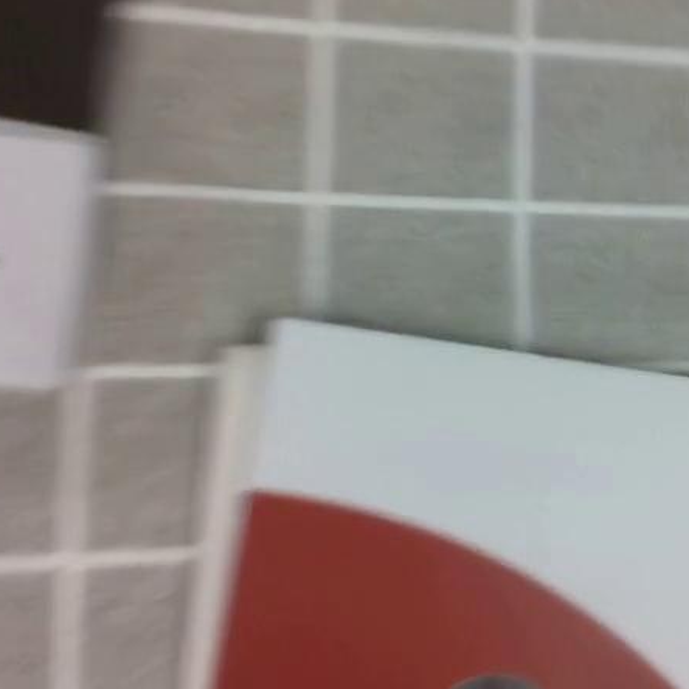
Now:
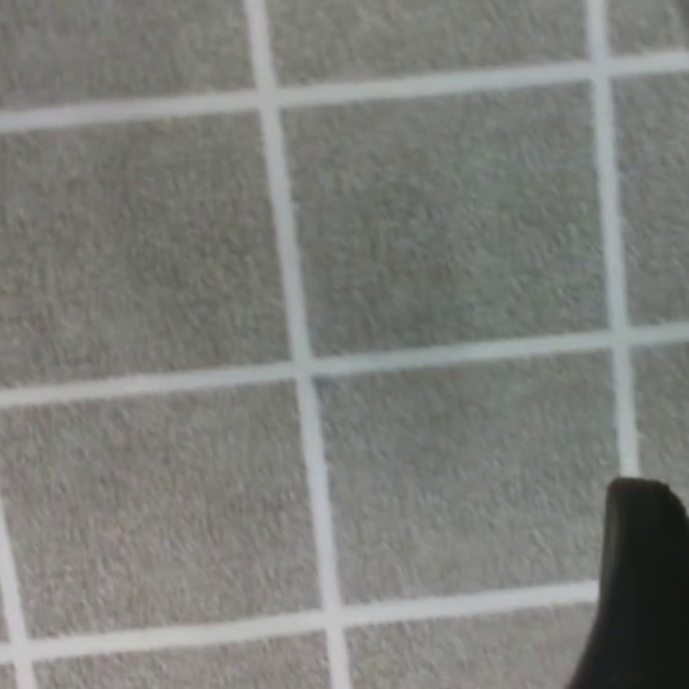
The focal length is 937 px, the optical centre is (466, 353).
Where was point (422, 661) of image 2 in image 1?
[561, 89]
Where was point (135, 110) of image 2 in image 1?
out of view
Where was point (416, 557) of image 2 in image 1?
[562, 19]
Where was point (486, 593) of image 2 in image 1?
[604, 50]
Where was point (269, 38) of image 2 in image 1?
out of view
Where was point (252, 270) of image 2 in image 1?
out of view
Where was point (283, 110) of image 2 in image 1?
out of view
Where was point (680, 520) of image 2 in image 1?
on the gripper
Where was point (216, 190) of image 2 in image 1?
out of view
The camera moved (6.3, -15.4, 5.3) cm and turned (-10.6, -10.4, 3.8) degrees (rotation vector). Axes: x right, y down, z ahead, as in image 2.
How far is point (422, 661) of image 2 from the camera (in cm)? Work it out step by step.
In image 1: (561, 89)
Lens distortion: small
Corrected for the turn = (561, 89) rotated by (10.6, 10.4, -3.8) degrees = (726, -138)
Disparity in y = -138 - 661 = -799 px
Pixels from centre = -138 - 353 = -491 px
Depth = (focal length * move down - pixels from centre * move ahead) / disparity = (937 * (-15.4) - (-491) * 5.3) / (-799) = (-14429.8 - (-2602.3)) / (-799) = -11827.5 / (-799) = 14.8 cm
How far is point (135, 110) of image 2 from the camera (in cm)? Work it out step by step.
In image 1: out of view, so can't triangulate
Depth: about 13.8 cm
